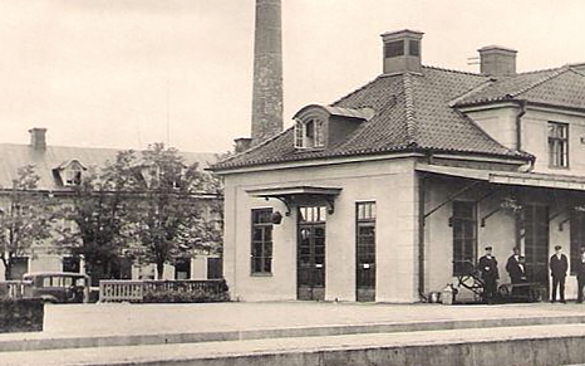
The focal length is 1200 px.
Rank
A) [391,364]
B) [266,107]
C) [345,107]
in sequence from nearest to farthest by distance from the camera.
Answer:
[391,364]
[345,107]
[266,107]

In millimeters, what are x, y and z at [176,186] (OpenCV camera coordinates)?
(-4402, 138, 45625)

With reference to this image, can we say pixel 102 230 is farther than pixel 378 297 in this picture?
Yes

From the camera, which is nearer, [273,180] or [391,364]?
[391,364]

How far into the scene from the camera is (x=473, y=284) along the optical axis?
92.9 feet

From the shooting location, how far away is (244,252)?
3296cm

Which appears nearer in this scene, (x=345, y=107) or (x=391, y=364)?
(x=391, y=364)

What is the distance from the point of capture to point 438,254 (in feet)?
92.6

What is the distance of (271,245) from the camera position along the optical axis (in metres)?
32.2

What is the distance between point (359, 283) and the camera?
94.9 ft

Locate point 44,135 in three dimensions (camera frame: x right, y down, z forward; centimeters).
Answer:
(-1279, -247, 6221)

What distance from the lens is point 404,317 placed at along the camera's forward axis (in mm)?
20860

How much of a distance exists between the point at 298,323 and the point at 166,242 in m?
26.6

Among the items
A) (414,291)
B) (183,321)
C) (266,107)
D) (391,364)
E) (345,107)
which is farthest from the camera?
(266,107)

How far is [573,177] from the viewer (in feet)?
102

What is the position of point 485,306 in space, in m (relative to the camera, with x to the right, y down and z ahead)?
(4.11, 2.62, 25.47)

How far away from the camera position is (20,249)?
4797 cm

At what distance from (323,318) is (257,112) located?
21661 mm

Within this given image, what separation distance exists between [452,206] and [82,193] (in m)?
20.0

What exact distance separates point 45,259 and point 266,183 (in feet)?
84.4

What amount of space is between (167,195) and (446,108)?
52.2 feet

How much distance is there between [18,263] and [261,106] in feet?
58.2

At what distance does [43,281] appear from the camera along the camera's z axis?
1491 inches
